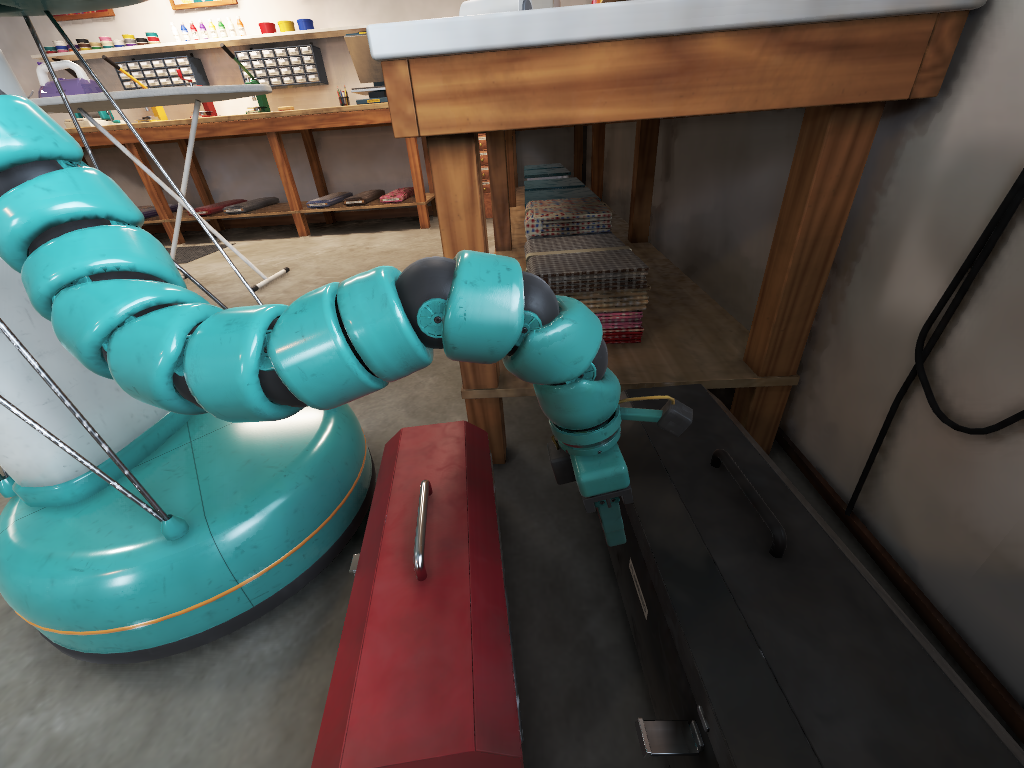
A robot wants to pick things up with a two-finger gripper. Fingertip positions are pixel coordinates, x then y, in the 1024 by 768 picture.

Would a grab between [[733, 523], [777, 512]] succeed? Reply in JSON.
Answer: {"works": true}

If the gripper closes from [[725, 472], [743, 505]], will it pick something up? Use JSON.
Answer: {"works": false, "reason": "too_narrow"}

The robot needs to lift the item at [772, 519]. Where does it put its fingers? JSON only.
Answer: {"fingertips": [[724, 509], [772, 507]]}

